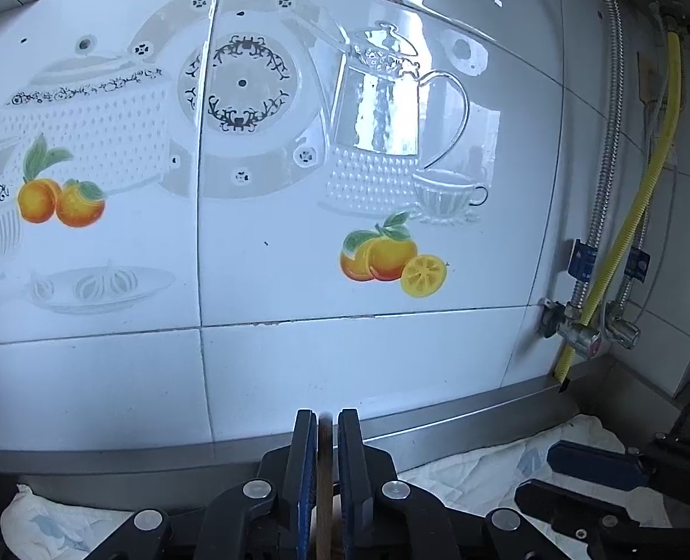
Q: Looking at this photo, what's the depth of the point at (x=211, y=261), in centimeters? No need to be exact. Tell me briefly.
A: Looking through the camera, the point at (x=211, y=261) is about 22 cm away.
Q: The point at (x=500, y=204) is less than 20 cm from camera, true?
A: No.
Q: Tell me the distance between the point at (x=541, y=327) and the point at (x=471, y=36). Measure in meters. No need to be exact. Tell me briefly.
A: Straight-line distance, the point at (x=541, y=327) to the point at (x=471, y=36): 0.33 m.
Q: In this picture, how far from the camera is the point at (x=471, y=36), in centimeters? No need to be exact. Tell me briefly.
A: The estimated depth of the point at (x=471, y=36) from the camera is 24 cm.
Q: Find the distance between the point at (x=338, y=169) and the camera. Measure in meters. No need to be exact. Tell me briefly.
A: Looking through the camera, the point at (x=338, y=169) is about 0.24 m away.
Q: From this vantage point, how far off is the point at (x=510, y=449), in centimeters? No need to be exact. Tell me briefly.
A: Along the camera's viewing axis, the point at (x=510, y=449) is 39 cm out.
